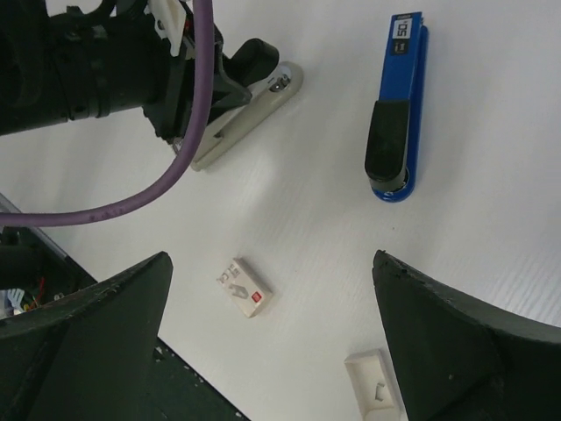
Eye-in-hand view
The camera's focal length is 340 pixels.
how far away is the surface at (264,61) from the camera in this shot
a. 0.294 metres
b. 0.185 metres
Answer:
a.
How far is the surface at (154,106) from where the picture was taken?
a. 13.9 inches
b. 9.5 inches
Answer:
b.
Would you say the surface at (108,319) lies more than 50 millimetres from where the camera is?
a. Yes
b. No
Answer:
a.
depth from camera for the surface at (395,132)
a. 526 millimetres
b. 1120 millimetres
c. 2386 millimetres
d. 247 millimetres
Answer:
d.
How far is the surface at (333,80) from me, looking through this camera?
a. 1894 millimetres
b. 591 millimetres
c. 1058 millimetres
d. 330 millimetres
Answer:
d.
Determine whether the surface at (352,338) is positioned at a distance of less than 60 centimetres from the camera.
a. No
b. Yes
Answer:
b.
